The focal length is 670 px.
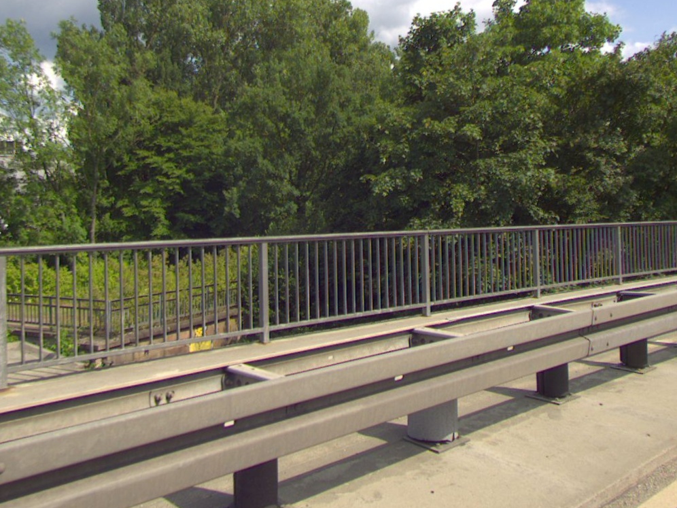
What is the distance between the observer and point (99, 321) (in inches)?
764

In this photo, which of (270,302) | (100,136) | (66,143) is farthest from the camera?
(100,136)

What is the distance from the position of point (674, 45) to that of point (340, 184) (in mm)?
13851

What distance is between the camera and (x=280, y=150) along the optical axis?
36387mm

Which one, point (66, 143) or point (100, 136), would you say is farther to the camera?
point (100, 136)

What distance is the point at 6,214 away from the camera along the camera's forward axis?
104 feet

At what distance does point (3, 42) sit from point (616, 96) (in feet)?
89.5

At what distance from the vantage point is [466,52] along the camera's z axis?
20577 millimetres

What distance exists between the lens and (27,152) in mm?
29774

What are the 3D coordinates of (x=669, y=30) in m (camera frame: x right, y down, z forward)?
(10.70, -7.05, 22.59)

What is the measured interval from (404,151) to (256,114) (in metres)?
16.8

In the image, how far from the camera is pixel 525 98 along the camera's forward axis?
72.5 feet

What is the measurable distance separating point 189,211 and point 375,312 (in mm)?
18309

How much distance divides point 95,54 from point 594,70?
24012 millimetres

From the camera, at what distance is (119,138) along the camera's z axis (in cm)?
3360

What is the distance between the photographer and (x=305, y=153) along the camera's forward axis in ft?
115

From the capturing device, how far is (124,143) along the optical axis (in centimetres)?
3347

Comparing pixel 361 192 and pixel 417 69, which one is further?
pixel 361 192

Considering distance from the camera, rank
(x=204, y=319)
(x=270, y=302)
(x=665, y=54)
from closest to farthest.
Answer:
(x=665, y=54), (x=204, y=319), (x=270, y=302)

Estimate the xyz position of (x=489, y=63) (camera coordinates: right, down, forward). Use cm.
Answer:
(436, -537, 1990)

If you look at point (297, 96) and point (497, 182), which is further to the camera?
point (297, 96)

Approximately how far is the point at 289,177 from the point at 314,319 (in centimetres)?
999

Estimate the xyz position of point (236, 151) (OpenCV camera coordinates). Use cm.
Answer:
(-523, -501, 3393)
